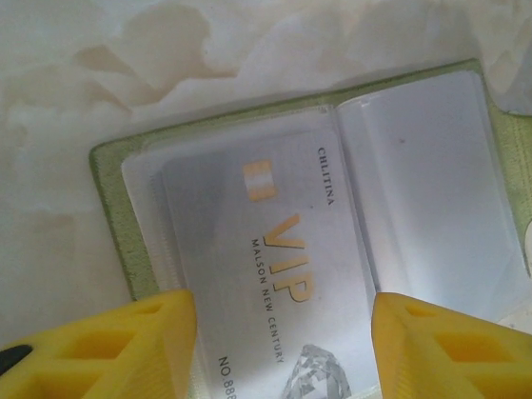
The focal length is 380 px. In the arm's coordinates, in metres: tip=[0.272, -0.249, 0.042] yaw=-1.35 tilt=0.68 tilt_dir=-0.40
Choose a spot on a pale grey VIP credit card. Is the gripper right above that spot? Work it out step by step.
Pale grey VIP credit card: at (275, 265)
Where the gripper would land: (256, 293)
Gap right in the image: about 0.006 m
Gap up in the image: about 0.008 m
Image right, in the arm's axes = (cos(yaw), sin(yaw)) = (cos(-1.35), sin(-1.35)) = (0.219, -0.976)
Image up, in the arm's axes = (-sin(yaw), cos(yaw)) = (0.976, 0.219)
Move = gap right * image right + gap up * image up = 0.006 * (0.219, -0.976) + 0.008 * (0.976, 0.219) = (0.009, -0.004) m
Goal = tip + move = (0.272, -0.249) + (0.009, -0.004) = (0.281, -0.253) m
Length of the move = sqrt(0.009^2 + (-0.004)^2) = 0.010 m
Lined up (within 0.02 m)? 0.010 < 0.02, so yes
